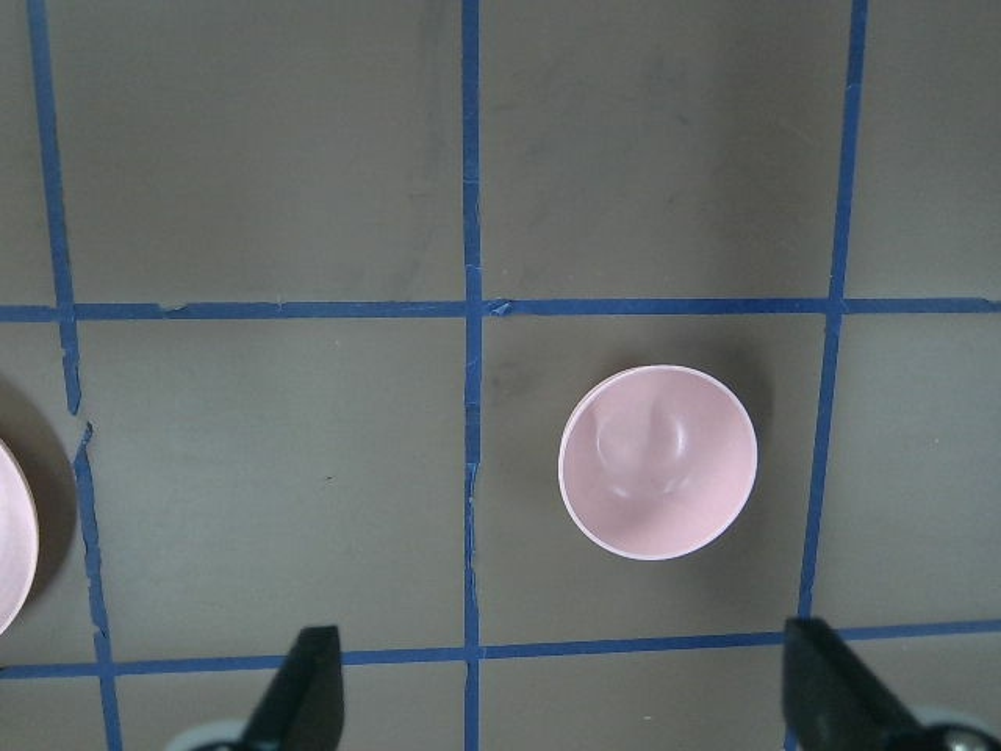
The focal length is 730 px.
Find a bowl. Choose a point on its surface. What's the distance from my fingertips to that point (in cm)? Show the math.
Where the fingertips would meet: at (557, 639), depth ≈ 16.0 cm
Bowl: at (659, 462), depth ≈ 47.4 cm
Ahead = object depth - fingertip depth = 47.4 - 16.0 = 31.4 cm
Right of the fingertips ≈ 9.0 cm
Down from the fingertips ≈ -0.3 cm
Distance = √(ahead² + right² + down²) = √(31.4² + 9.0² + (-0.3)²) = 32.7 cm
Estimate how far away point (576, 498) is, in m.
0.435
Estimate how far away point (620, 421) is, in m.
0.468
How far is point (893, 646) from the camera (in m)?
0.524
